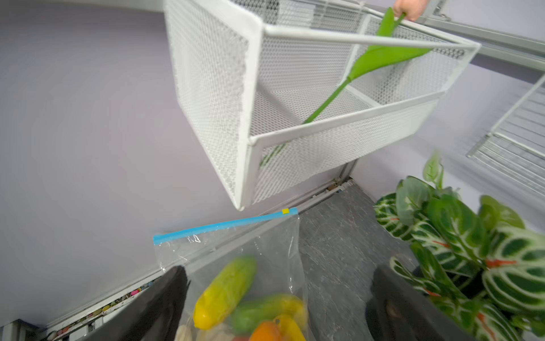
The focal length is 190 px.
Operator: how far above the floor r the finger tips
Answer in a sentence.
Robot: The drop is 11.8 in.
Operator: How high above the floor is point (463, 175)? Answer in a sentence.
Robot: It's 6.8 in up.
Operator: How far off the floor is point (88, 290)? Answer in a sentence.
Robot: Its height is 0.8 in.
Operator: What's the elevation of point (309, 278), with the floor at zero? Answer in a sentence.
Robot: It's 0.0 in up.
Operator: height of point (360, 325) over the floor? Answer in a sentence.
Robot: Its height is 0.0 in.
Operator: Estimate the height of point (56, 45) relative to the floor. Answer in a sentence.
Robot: It's 13.8 in up.
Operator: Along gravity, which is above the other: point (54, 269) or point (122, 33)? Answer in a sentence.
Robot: Point (122, 33) is higher.
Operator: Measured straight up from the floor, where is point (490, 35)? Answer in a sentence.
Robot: It's 15.2 in up.
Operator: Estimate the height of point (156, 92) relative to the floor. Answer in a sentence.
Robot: It's 11.9 in up.
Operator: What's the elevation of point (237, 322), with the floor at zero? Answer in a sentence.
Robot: It's 0.9 in up.
